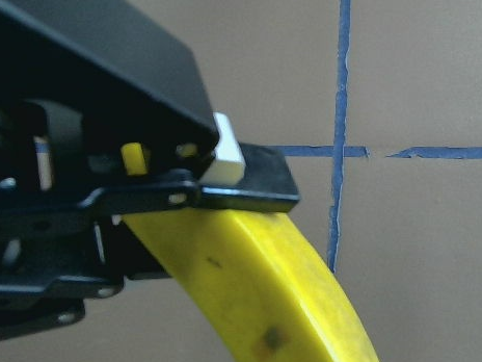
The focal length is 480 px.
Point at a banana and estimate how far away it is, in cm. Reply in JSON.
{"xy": [275, 305], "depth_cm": 11.3}
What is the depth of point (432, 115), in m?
0.40
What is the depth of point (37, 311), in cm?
12.7
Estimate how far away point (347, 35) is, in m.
0.44
